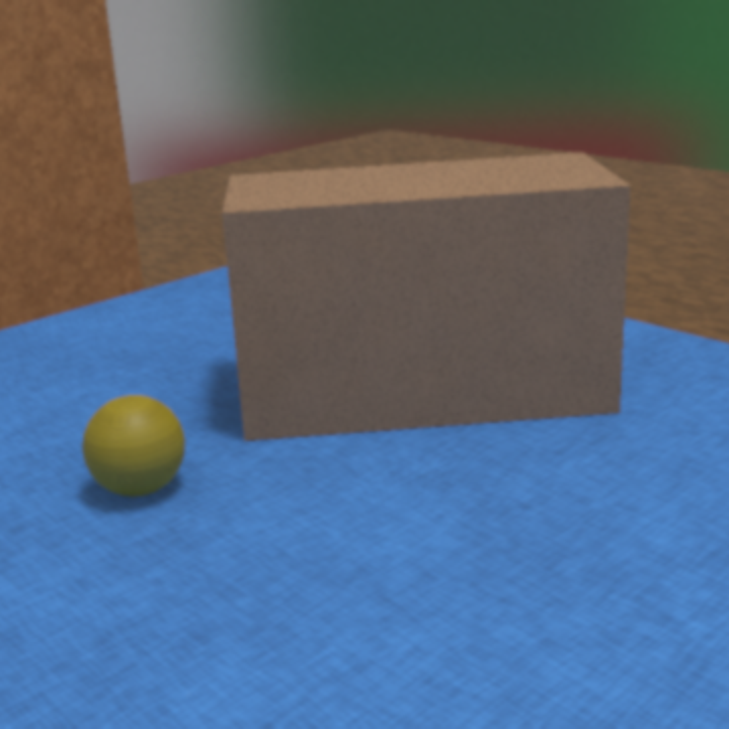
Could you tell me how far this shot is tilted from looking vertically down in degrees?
68°
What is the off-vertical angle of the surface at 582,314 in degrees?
0°
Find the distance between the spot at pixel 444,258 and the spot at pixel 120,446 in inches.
8.4 inches
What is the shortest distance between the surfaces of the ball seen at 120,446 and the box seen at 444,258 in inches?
2.0 inches
